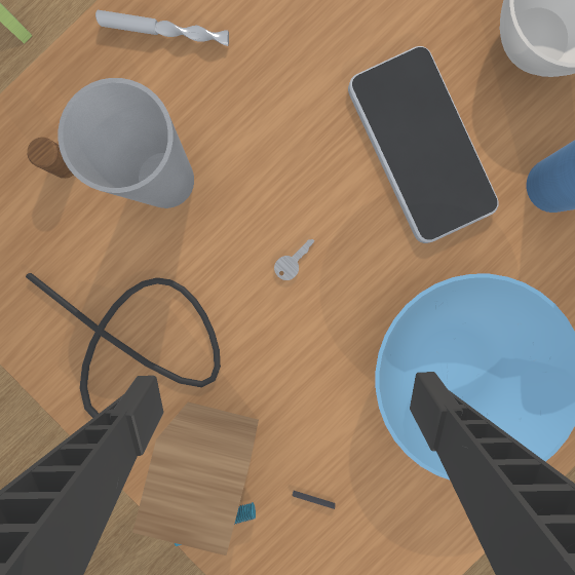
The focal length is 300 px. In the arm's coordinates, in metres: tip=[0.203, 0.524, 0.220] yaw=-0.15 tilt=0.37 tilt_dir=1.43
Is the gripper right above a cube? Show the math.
Cube: pixel (197, 478)
Going straight down, the gripper lands at: (286, 332)
Offset right in the picture ≈ -0.058 m
Offset up in the picture ≈ -0.086 m
Picture right, in the arm's axes = (cos(yaw), sin(yaw)) = (cos(-0.15), sin(-0.15)) = (0.989, -0.149)
Picture up, in the arm's axes = (-sin(yaw), cos(yaw)) = (0.149, 0.989)
Move = offset right × picture right + offset up × picture up = -0.058 × (0.989, -0.149) + (-0.086) × (0.149, 0.989) = (-0.070, -0.076) m
New position = tip + move = (0.203, 0.524) + (-0.070, -0.076) = (0.133, 0.448) m
Length of the move = √((-0.070)² + (-0.076)²) = 0.103 m
Lined up (within 0.02 m)? 0.103 ≥ 0.02, so no
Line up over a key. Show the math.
Key: pixel (291, 263)
Going straight down, the gripper lands at: (286, 332)
Offset right in the picture ≈ 0.005 m
Offset up in the picture ≈ 0.059 m
Picture right, in the arm's axes = (cos(yaw), sin(yaw)) = (cos(-0.15), sin(-0.15)) = (0.989, -0.149)
Picture up, in the arm's axes = (-sin(yaw), cos(yaw)) = (0.149, 0.989)
Move = offset right × picture right + offset up × picture up = 0.005 × (0.989, -0.149) + 0.059 × (0.149, 0.989) = (0.014, 0.058) m
New position = tip + move = (0.203, 0.524) + (0.014, 0.058) = (0.217, 0.582) m
Length of the move = √(0.014² + 0.058²) = 0.060 m
Lined up already (within 0.02 m)? 0.060 ≥ 0.02, so no
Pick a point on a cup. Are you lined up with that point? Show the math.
Cup: pixel (124, 144)
Going straight down, the gripper lands at: (286, 332)
Offset right in the picture ≈ -0.122 m
Offset up in the picture ≈ 0.149 m
Picture right, in the arm's axes = (cos(yaw), sin(yaw)) = (cos(-0.15), sin(-0.15)) = (0.989, -0.149)
Picture up, in the arm's axes = (-sin(yaw), cos(yaw)) = (0.149, 0.989)
Move = offset right × picture right + offset up × picture up = -0.122 × (0.989, -0.149) + 0.149 × (0.149, 0.989) = (-0.098, 0.166) m
New position = tip + move = (0.203, 0.524) + (-0.098, 0.166) = (0.105, 0.690) m
Length of the move = √((-0.098)² + 0.166²) = 0.193 m
Lined up (within 0.02 m)? 0.193 ≥ 0.02, so no
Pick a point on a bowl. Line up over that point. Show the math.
Bowl: pixel (482, 361)
Going straight down, the gripper lands at: (286, 332)
Offset right in the picture ≈ 0.168 m
Offset up in the picture ≈ -0.026 m
Picture right, in the arm's axes = (cos(yaw), sin(yaw)) = (cos(-0.15), sin(-0.15)) = (0.989, -0.149)
Picture up, in the arm's axes = (-sin(yaw), cos(yaw)) = (0.149, 0.989)
Move = offset right × picture right + offset up × picture up = 0.168 × (0.989, -0.149) + (-0.026) × (0.149, 0.989) = (0.162, -0.051) m
New position = tip + move = (0.203, 0.524) + (0.162, -0.051) = (0.365, 0.473) m
Length of the move = √(0.162² + (-0.051)²) = 0.170 m
Lined up already (within 0.02 m)? 0.170 ≥ 0.02, so no
